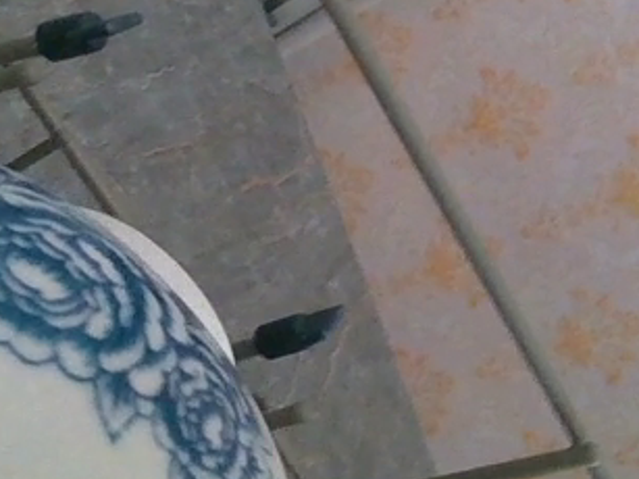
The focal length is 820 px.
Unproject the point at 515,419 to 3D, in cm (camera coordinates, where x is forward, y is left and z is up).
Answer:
(50.1, -12.1, -11.1)

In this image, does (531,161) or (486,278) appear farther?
(531,161)

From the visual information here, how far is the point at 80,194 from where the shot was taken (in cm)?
31.4

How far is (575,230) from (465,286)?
7.7 cm

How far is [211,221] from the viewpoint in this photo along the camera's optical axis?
0.38m

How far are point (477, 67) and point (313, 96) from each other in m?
0.12

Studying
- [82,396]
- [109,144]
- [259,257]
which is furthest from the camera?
[259,257]

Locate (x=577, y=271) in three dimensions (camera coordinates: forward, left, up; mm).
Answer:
(472, -151, -19)

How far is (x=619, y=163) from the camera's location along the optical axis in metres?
0.45

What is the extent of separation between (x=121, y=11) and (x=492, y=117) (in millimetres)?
227

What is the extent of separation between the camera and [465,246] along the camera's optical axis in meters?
0.18

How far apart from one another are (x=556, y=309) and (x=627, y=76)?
14.0 cm

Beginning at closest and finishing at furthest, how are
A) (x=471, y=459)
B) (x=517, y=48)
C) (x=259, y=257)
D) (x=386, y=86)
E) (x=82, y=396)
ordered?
(x=82, y=396) → (x=386, y=86) → (x=259, y=257) → (x=517, y=48) → (x=471, y=459)

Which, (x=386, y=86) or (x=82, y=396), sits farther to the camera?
(x=386, y=86)

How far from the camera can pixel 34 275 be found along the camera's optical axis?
6.9cm

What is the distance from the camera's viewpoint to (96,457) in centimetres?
6.2

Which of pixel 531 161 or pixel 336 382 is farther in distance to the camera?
pixel 531 161

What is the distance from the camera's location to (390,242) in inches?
20.89

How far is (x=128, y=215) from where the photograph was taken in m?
0.33

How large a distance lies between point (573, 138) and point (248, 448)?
421 mm

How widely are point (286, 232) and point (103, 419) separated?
14.06 inches

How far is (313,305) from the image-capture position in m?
0.42

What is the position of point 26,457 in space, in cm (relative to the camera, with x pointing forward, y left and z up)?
(5.8, 2.1, -1.5)
